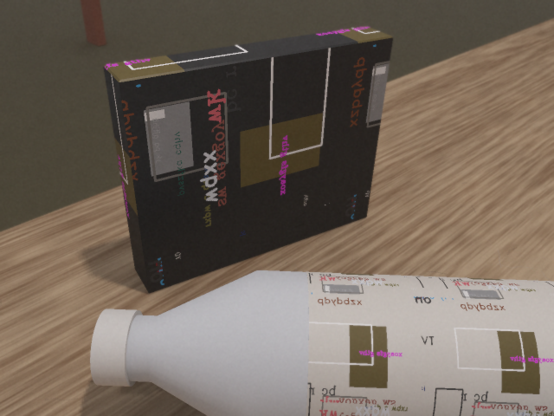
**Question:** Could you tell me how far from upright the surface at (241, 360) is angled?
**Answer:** 40°

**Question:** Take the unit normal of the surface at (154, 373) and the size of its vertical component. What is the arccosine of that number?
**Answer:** 82°

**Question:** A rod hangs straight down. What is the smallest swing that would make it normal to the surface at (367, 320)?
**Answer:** 18°

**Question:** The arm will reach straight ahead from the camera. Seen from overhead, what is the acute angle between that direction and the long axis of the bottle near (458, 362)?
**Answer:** 90°

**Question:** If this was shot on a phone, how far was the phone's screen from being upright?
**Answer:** 34°

